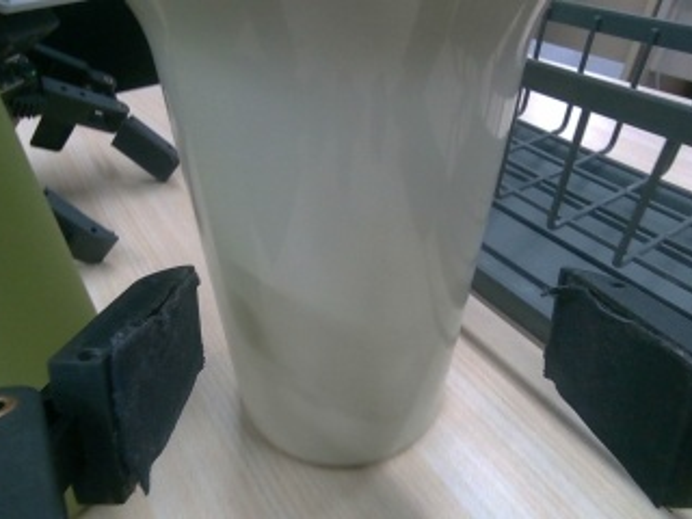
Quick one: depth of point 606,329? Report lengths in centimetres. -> roughly 8.0 centimetres
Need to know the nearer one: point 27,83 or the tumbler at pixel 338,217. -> the tumbler at pixel 338,217
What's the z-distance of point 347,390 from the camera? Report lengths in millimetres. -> roughly 129 millimetres
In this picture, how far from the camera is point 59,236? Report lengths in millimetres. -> roughly 122 millimetres
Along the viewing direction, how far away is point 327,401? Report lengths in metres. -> roughly 0.132 metres
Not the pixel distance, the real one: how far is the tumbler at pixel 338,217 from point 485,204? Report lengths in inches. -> roughly 1.6 inches
